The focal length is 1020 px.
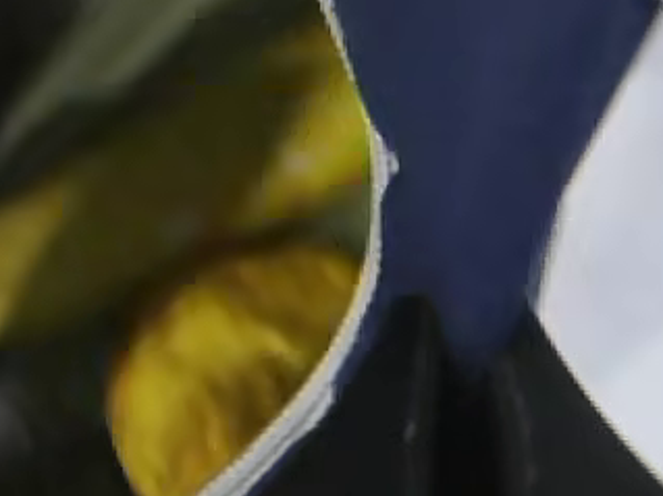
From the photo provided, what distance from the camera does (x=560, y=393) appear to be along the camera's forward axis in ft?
0.302

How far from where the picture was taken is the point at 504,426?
3.48 inches

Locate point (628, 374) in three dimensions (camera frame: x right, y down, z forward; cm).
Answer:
(9.6, 4.2, 32.9)

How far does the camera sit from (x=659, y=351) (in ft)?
1.073

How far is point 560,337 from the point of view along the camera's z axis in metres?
0.331

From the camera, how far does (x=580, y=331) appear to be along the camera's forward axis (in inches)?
12.98

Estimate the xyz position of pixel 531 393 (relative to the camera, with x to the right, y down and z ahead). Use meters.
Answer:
(0.018, 0.013, 0.092)

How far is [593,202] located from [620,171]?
0.014 meters

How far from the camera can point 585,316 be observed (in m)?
0.329

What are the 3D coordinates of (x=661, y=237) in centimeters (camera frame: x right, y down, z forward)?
(10.8, -0.3, 32.4)

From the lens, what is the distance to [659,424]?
0.329 metres

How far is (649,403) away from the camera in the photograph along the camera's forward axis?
1.078 feet

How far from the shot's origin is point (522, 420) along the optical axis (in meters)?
0.089
